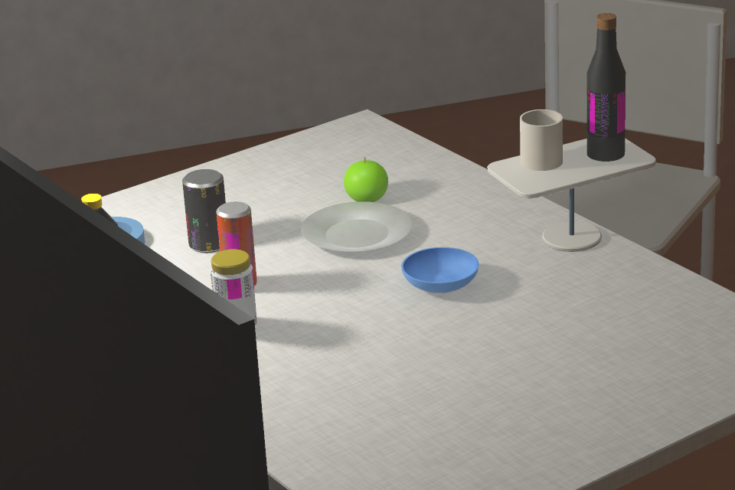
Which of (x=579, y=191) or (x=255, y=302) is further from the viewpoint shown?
(x=579, y=191)

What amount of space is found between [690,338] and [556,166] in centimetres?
38.2

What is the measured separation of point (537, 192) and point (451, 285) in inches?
7.74

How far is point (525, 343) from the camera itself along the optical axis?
2.918 m

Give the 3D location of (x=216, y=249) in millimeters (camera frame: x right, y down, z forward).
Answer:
(-243, 7, 3223)

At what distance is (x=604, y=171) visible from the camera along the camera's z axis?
311.4 cm

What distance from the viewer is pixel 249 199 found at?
3397 mm

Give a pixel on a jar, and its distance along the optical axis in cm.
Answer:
[234,279], 293.6 cm

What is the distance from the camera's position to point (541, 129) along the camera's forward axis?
10.150ft

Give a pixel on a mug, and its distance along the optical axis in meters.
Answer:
[541,139], 3.101 meters

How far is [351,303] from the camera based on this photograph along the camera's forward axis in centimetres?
305.1

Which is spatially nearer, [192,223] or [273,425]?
[273,425]

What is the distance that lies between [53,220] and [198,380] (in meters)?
0.336

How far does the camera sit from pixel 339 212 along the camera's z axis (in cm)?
330.8

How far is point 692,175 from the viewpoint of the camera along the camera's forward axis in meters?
4.481

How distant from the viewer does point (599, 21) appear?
10.044 feet

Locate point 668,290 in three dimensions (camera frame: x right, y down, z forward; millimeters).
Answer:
(457, 69, 3039)

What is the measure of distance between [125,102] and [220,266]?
2.924 metres

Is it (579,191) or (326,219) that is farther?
(579,191)
